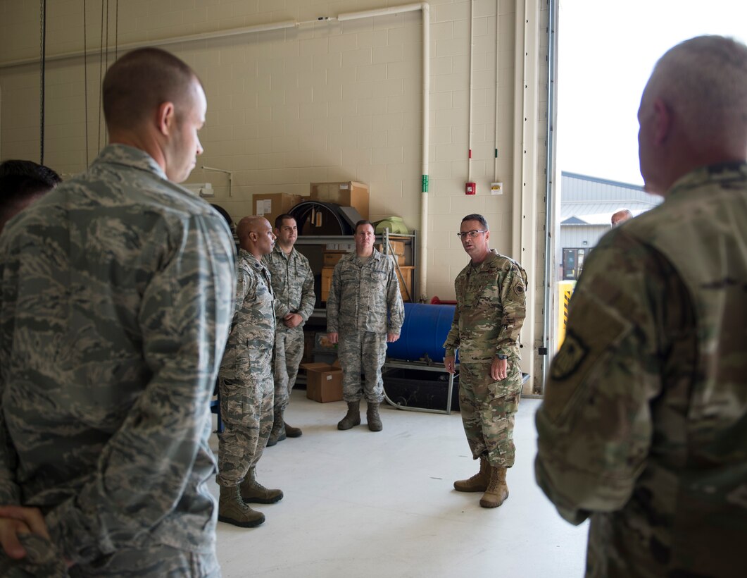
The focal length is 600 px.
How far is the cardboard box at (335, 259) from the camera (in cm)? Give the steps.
Endpoints: (323, 253), (348, 254)
True span ≈ 26.1 cm
Apparent span = √((348 − 323)² + (254 − 253)²) = 25 px
Distance from the camera = focal length × true span / apparent span = 600 × 26.1 / 25 = 626.4 cm
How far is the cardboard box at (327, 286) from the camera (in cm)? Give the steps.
Endpoints: (328, 266), (323, 302)
True span ≈ 38.0 cm
Apparent span = √((328 − 323)² + (302 − 266)²) = 36 px
Distance from the camera = focal length × true span / apparent span = 600 × 38.0 / 36 = 633.3 cm
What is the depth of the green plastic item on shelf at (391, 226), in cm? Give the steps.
Endpoints: (374, 225), (406, 225)
True span ≈ 34.3 cm
Apparent span = 406 − 374 = 32 px
Distance from the camera = focal length × true span / apparent span = 600 × 34.3 / 32 = 643.1 cm
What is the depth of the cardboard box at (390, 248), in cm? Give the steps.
Endpoints: (375, 246), (404, 248)
True span ≈ 31.0 cm
Apparent span = √((404 − 375)² + (248 − 246)²) = 29 px
Distance from the camera = focal length × true span / apparent span = 600 × 31.0 / 29 = 641.4 cm
